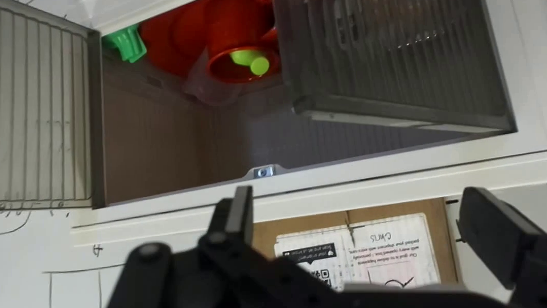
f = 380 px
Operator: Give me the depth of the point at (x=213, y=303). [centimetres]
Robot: 11.6
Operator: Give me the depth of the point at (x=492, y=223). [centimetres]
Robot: 13.6
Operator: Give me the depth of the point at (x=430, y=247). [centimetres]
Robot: 38.9
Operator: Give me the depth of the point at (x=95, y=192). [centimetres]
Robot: 40.3
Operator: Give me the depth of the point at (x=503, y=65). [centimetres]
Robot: 26.4
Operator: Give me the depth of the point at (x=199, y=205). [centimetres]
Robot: 36.0
